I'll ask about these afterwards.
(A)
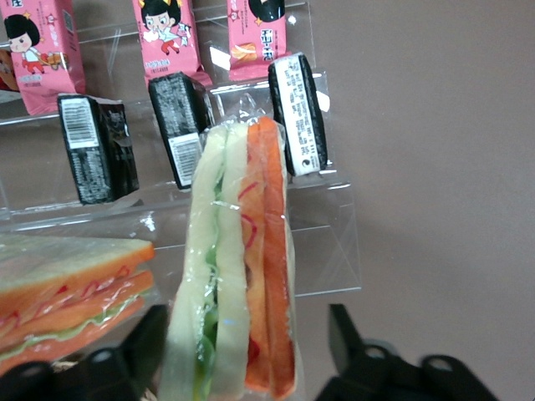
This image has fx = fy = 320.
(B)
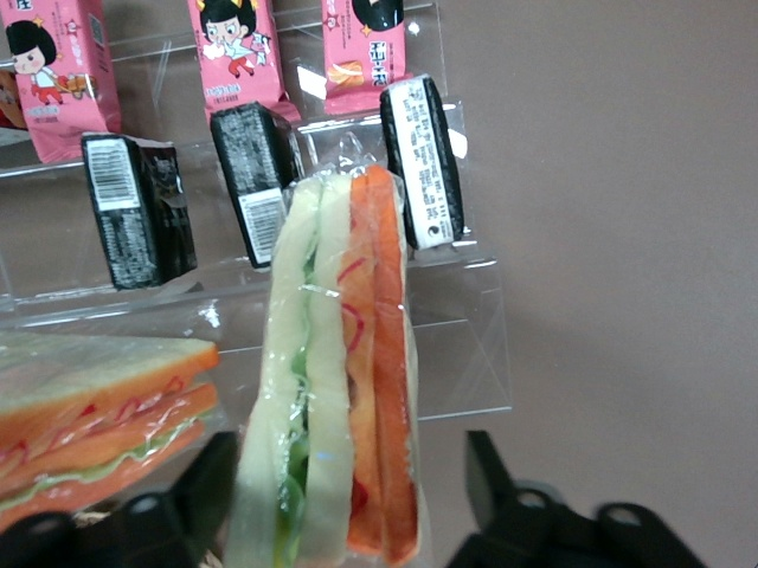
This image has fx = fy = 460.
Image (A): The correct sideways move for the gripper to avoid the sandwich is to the right.
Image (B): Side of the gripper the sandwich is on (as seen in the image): left
